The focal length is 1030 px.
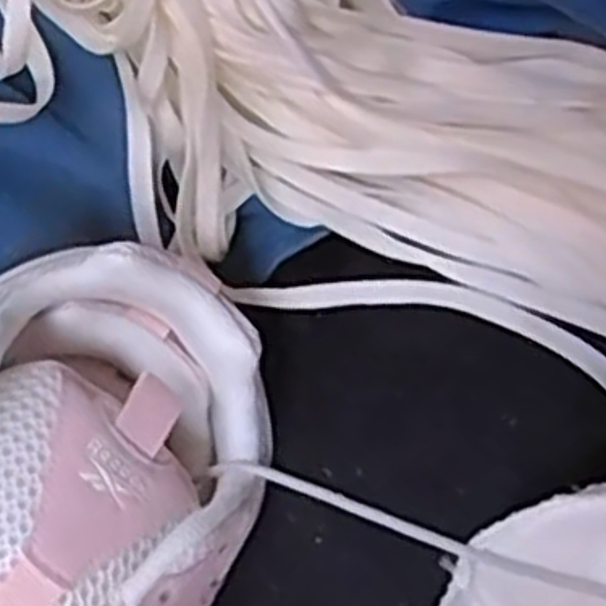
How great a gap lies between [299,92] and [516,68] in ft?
0.24

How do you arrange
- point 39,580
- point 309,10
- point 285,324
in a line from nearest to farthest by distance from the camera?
point 39,580
point 309,10
point 285,324

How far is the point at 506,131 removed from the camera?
13.74 inches

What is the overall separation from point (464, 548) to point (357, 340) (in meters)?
0.07

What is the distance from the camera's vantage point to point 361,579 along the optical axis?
1.057ft

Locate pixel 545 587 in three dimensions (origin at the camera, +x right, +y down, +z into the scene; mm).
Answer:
(72, 84, 344)

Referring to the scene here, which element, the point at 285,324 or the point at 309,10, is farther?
the point at 285,324

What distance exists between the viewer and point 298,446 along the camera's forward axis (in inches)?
13.40

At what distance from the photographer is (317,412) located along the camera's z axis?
34.6 centimetres

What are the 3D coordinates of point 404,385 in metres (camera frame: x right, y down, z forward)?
(0.031, 0.025, 0.345)

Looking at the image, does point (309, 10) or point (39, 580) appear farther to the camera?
point (309, 10)

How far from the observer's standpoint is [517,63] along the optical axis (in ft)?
1.16

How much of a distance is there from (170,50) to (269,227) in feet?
0.33

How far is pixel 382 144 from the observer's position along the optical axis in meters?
0.35

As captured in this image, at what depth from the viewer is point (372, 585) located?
1.059ft

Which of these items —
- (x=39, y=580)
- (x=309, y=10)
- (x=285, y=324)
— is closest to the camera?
(x=39, y=580)

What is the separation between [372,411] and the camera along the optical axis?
0.34 metres

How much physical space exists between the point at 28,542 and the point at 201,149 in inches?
5.62

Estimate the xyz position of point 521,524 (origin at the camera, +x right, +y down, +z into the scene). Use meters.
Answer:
(0.063, 0.064, 0.331)

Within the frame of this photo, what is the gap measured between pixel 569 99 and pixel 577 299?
0.07 m

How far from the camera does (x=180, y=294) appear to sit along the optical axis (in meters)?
0.33

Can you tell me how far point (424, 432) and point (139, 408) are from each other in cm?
9.1
